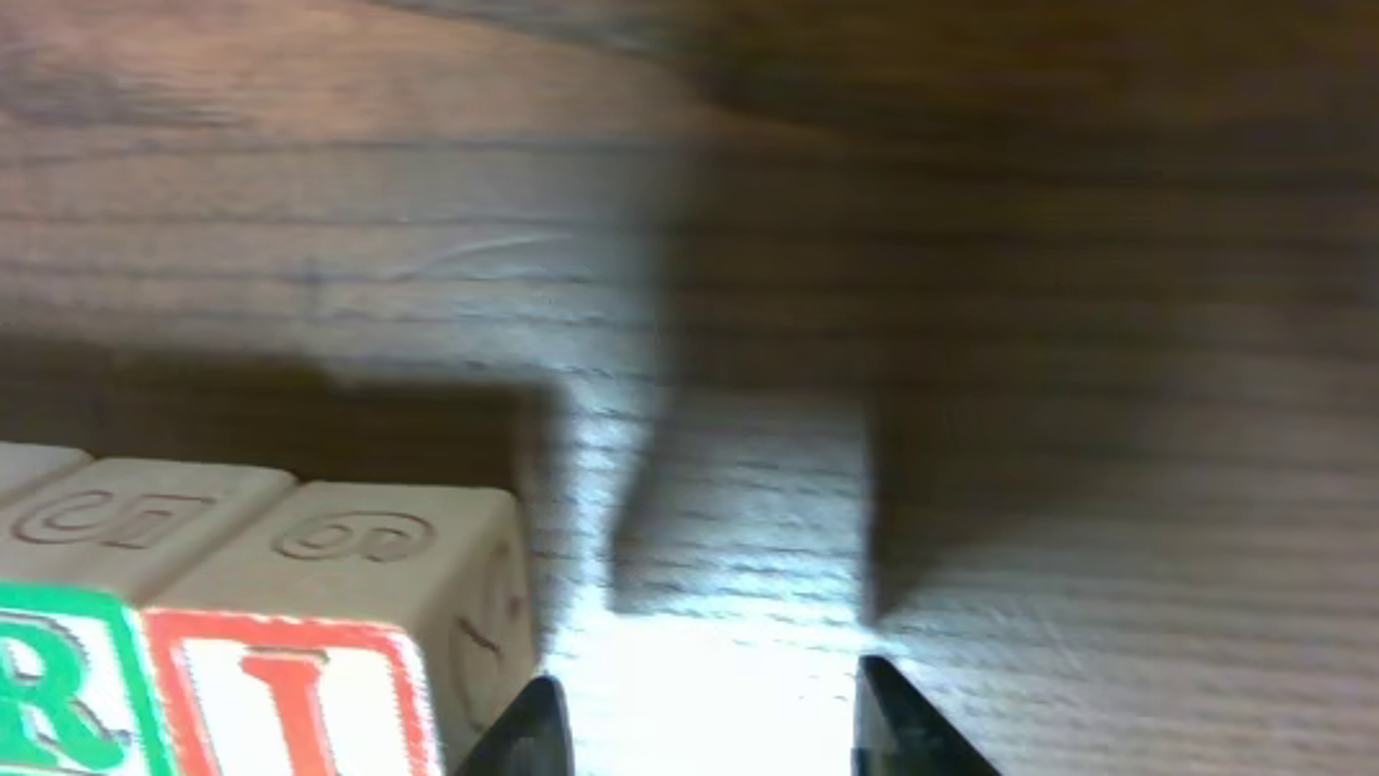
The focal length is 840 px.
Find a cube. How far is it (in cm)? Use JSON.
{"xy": [344, 643], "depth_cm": 8.0}
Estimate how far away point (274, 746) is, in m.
0.085
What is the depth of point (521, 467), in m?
0.104
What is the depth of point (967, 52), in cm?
8.1
